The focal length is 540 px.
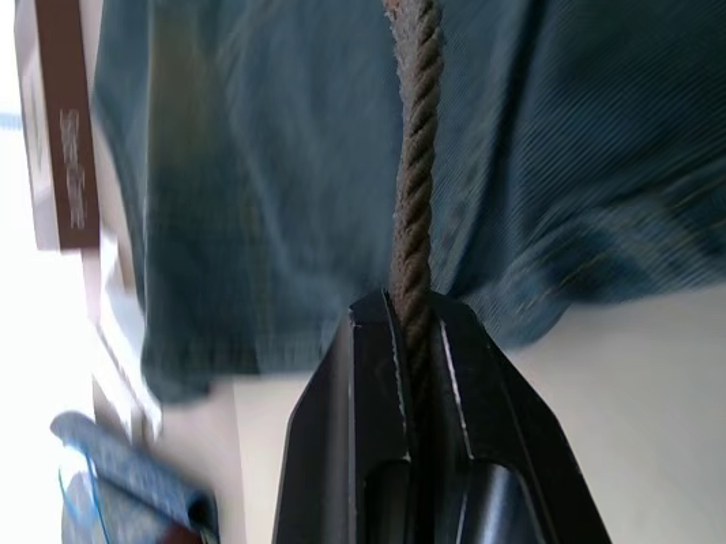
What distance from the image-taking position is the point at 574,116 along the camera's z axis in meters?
0.109

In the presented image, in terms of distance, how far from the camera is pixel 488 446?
60 mm

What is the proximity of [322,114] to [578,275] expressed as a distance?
0.112m

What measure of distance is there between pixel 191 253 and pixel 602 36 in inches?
7.80

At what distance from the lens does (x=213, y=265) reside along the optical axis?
0.251m

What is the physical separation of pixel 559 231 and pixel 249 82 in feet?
0.542

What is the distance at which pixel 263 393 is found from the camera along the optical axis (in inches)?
10.08

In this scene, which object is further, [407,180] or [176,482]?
[176,482]

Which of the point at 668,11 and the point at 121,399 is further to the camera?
the point at 121,399

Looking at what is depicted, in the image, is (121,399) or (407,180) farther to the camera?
(121,399)

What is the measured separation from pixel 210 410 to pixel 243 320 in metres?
0.099

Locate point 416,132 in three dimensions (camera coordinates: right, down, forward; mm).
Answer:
(8, -22, 86)

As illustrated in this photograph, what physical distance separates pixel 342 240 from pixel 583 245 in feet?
0.303

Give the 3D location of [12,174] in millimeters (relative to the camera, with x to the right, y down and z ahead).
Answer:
(-456, -127, 694)

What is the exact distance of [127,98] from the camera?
1.201 feet

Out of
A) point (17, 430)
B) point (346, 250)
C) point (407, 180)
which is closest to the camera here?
point (407, 180)

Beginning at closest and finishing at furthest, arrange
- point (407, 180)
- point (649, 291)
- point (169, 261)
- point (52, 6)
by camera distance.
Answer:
point (407, 180) → point (649, 291) → point (169, 261) → point (52, 6)

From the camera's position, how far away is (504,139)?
0.128m

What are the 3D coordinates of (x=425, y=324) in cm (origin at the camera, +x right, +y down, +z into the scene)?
(0.9, 0.8, 8.1)

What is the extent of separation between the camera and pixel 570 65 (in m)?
0.109

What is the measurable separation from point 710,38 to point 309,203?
13.3cm

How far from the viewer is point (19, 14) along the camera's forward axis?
50.4cm

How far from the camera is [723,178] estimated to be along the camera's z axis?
0.092 meters
